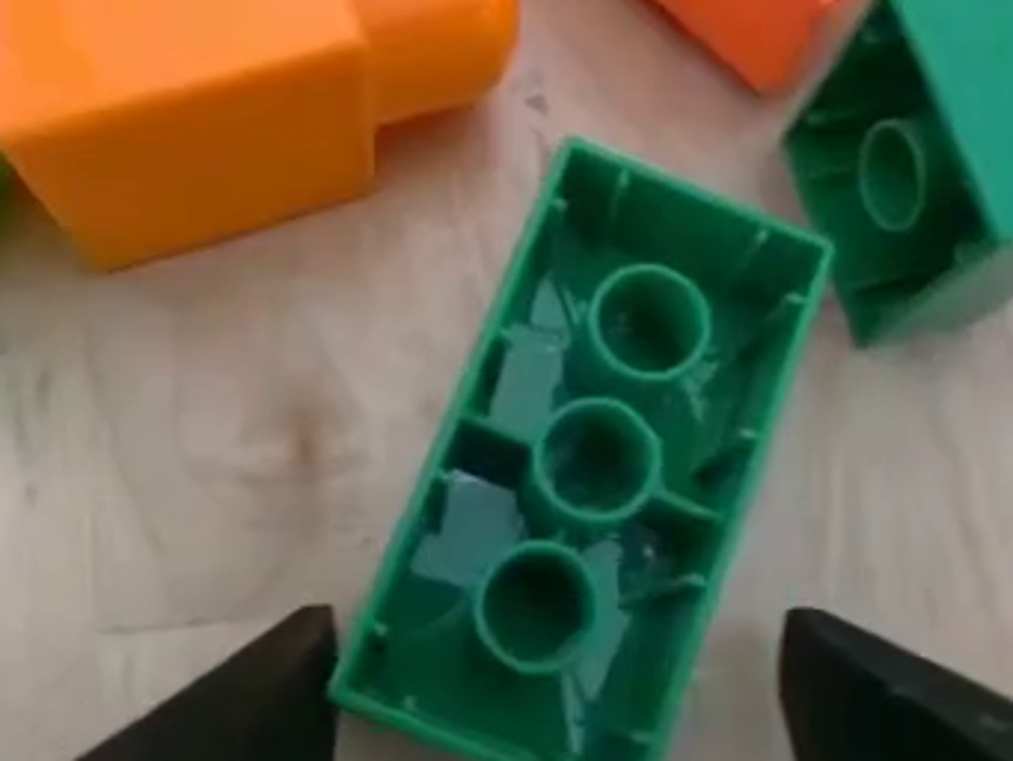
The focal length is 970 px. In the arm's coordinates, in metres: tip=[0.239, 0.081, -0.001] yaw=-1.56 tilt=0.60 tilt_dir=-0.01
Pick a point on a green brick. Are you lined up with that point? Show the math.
Green brick: pixel (966, 147)
Going straight down, the gripper lands at: (569, 647)
Offset right in the image ≈ 0.039 m
Offset up in the image ≈ 0.049 m
Image right, in the arm's axes = (cos(yaw), sin(yaw)) = (cos(-1.56), sin(-1.56)) = (0.011, -1.000)
Image up, in the arm's axes = (-sin(yaw), cos(yaw)) = (1.000, 0.011)
Move = offset right × image right + offset up × image up = 0.039 × (0.011, -1.000) + 0.049 × (1.000, 0.011) = (0.049, -0.038) m
Goal = tip + move = (0.239, 0.081) + (0.049, -0.038) = (0.288, 0.043) m
Length of the move = √(0.049² + (-0.038)²) = 0.062 m
Lined up (within 0.02 m)? 0.062 ≥ 0.02, so no
